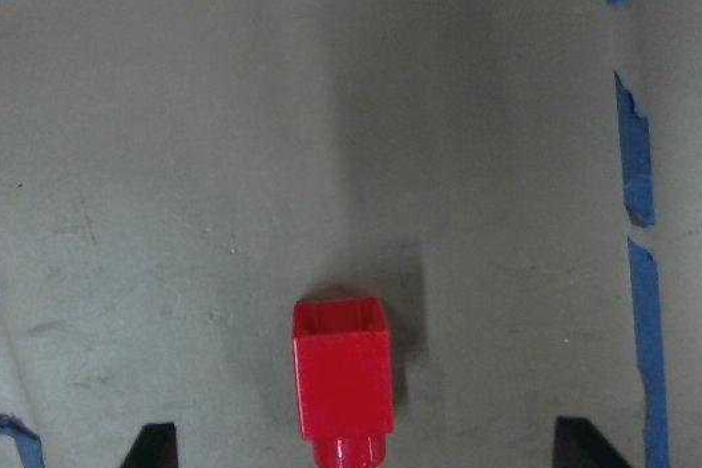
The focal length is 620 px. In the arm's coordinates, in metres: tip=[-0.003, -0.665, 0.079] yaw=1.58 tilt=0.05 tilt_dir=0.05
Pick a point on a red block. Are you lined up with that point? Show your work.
Red block: pixel (342, 338)
Spot straight below the gripper: (353, 370)
Error right in the image ≈ -0.003 m
Error up in the image ≈ 0.011 m
Image right, in the arm's axes = (cos(yaw), sin(yaw)) = (cos(1.58), sin(1.58)) = (-0.009, 1.000)
Image up, in the arm's axes = (-sin(yaw), cos(yaw)) = (-1.000, -0.009)
Move = error right × image right + error up × image up = -0.003 × (-0.009, 1.000) + 0.011 × (-1.000, -0.009) = (-0.011, -0.003) m
Target = tip + move = (-0.003, -0.665) + (-0.011, -0.003) = (-0.014, -0.668) m
Distance to move = √((-0.011)² + (-0.003)²) = 0.011 m
Lined up (within 0.02 m)? 0.011 < 0.02, so yes
